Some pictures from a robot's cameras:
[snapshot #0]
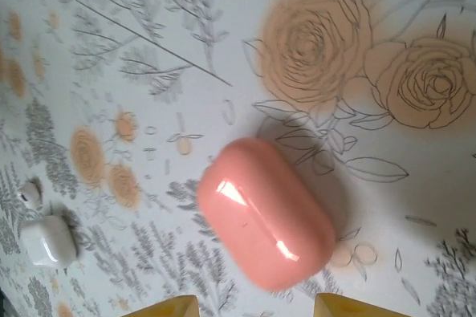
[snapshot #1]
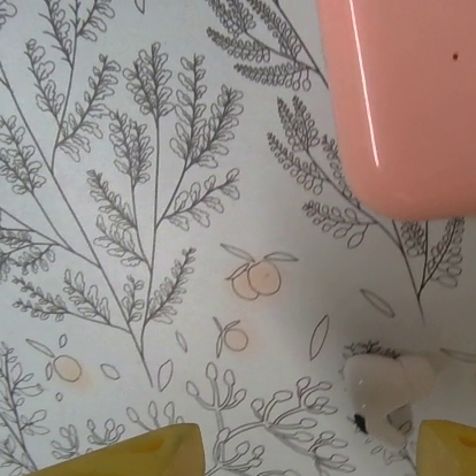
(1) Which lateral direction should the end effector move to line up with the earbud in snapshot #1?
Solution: Right
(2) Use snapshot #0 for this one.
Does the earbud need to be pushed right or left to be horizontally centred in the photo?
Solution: Right
